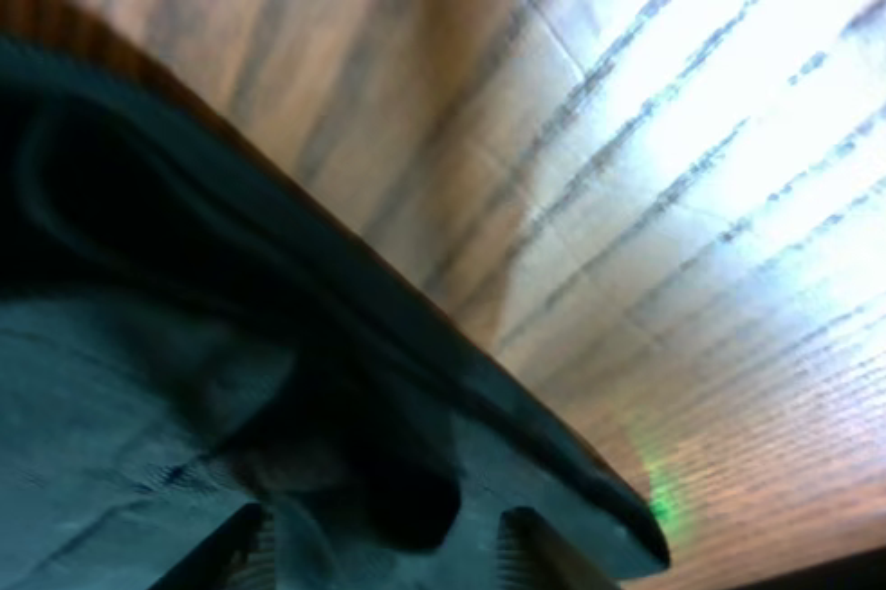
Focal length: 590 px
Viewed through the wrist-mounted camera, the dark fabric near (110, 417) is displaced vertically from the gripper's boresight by 16 millimetres up.
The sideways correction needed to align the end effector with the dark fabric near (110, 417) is 46 millimetres to the left.
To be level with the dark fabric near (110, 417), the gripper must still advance 10 millimetres.
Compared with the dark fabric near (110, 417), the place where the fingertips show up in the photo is lower.
